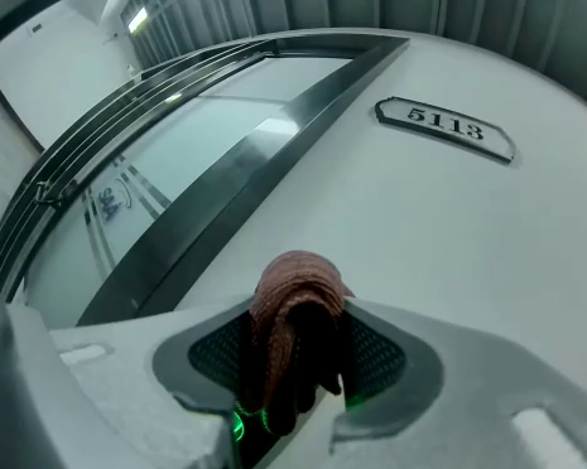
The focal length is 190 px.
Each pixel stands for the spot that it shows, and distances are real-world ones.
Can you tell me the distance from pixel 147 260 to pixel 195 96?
2.962 ft

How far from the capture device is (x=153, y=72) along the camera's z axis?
1.994m

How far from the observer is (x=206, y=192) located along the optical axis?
0.685 ft

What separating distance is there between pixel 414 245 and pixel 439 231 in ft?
0.119

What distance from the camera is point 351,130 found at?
0.279m

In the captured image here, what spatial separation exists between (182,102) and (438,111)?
96.2 cm

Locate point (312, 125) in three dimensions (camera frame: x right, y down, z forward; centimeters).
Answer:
(2.7, -15.9, 24.9)

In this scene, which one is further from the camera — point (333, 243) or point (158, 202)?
point (158, 202)

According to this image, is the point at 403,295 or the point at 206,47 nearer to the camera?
the point at 403,295

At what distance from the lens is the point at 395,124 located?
10.56 inches

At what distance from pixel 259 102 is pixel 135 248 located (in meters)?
0.553

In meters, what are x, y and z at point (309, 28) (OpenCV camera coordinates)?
(0.151, -2.038, 1.237)

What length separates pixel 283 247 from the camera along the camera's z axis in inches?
7.98

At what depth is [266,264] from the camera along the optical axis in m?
0.197

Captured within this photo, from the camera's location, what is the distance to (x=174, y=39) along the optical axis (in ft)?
6.472

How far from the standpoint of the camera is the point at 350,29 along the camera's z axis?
102.5 cm

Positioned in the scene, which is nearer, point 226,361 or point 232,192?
point 226,361
